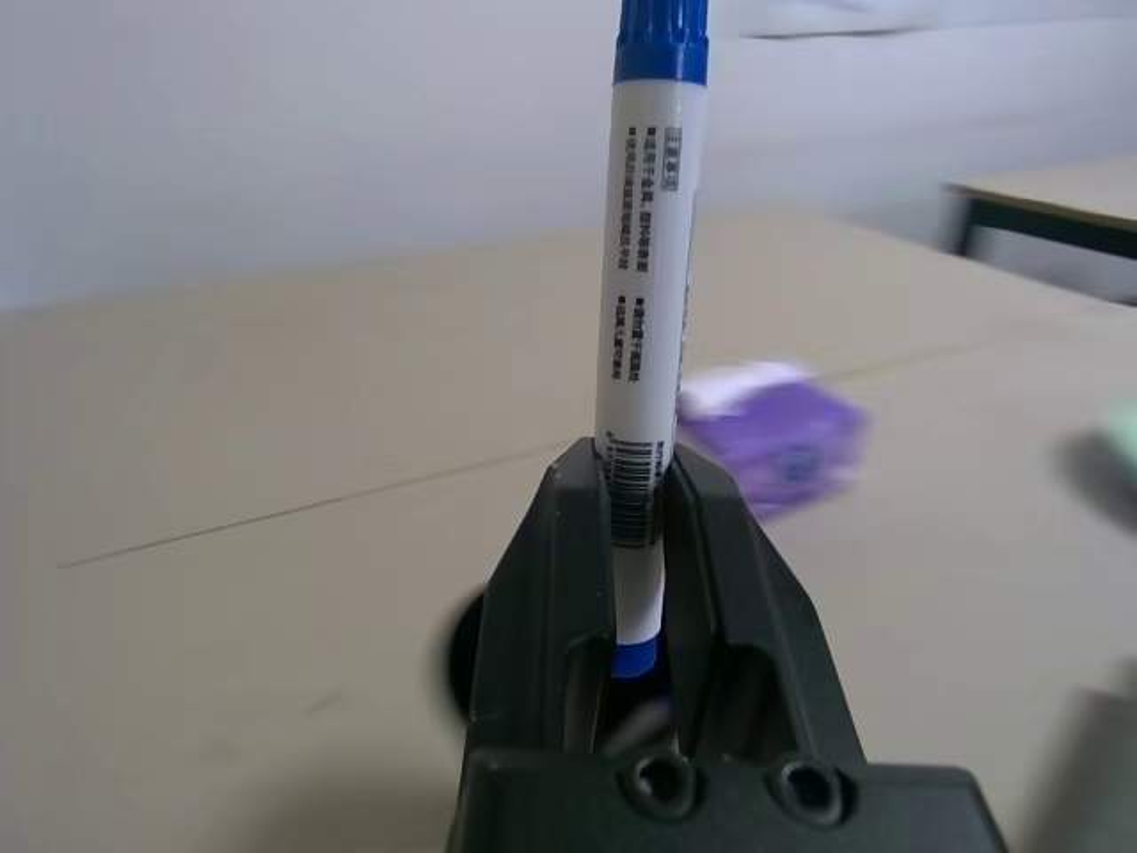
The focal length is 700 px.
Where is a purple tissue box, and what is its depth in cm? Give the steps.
Position in the image: (787, 439)
Endpoints: (764, 387), (793, 506)
Size in the image = √((793 − 764)² + (506 − 387)²) = 122 px
Real size ≈ 8.1 cm
Distance = focal length × real size / size in the image = 700 × 8.1 / 122 = 46.5 cm
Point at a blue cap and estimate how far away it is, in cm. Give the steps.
Position in the image: (661, 43)
Endpoints: (618, 40), (708, 42)
Size in the image = √((708 − 618)² + (42 − 40)²) = 90 px
Real size ≈ 1.3 cm
Distance = focal length × real size / size in the image = 700 × 1.3 / 90 = 10.1 cm
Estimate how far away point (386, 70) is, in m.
1.09
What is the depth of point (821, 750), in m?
0.07
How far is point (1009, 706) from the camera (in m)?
0.33
